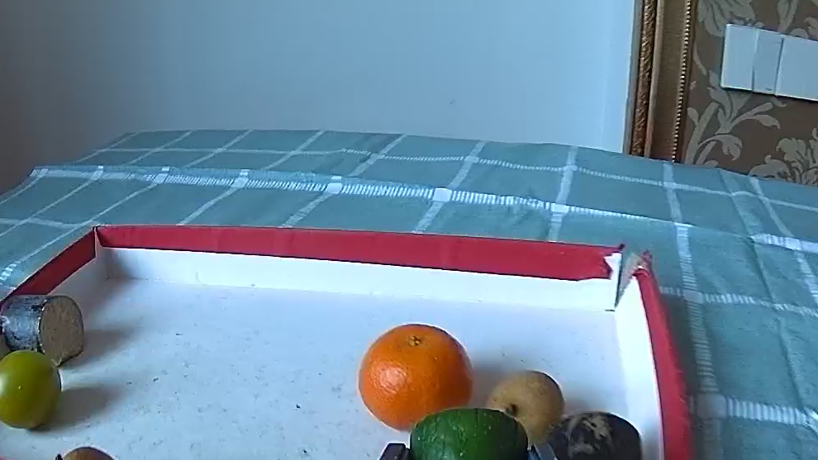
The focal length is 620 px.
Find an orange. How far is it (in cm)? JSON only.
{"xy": [416, 371], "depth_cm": 22.7}
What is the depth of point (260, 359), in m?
0.278
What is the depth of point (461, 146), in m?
0.592
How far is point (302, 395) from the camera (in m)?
0.258
